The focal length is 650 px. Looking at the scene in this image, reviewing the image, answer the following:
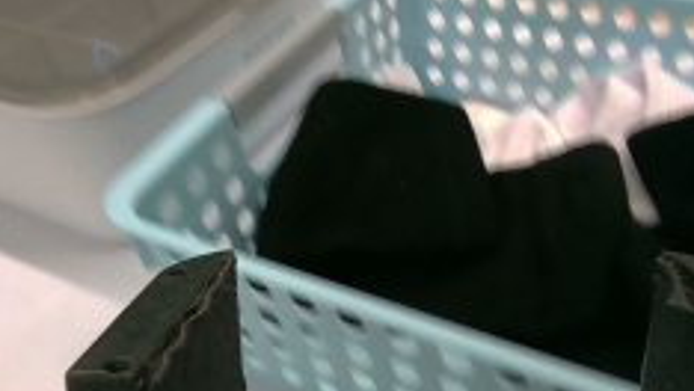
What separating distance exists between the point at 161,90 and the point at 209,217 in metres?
0.065

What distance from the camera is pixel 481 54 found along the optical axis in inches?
12.87

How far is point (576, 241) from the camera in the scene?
0.740ft

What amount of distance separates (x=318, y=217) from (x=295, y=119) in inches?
1.95

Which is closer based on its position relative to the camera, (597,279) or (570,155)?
(597,279)

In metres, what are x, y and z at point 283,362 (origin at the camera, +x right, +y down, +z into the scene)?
(-0.021, 0.055, 0.208)

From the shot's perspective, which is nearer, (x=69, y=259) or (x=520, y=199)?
(x=520, y=199)

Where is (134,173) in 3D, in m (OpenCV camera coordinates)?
(-0.066, -0.007, 0.209)

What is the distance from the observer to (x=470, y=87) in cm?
34.1

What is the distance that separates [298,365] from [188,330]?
0.432ft

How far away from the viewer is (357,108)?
10.15 inches

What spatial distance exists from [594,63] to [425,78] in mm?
89

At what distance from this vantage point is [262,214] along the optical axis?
247mm

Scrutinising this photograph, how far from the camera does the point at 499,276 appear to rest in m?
0.246

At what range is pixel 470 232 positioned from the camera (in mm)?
250

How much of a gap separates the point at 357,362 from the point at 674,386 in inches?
4.29

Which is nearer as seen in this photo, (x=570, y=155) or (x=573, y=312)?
(x=573, y=312)

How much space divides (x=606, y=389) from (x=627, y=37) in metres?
0.200

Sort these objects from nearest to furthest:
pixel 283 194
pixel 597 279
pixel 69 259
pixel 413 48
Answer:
pixel 597 279 < pixel 283 194 < pixel 69 259 < pixel 413 48

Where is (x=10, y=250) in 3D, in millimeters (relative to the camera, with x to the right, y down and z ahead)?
(-156, 26, 307)

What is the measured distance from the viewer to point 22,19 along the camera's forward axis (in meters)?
0.367

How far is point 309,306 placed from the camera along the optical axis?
176mm

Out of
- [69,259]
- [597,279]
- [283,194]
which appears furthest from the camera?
[69,259]
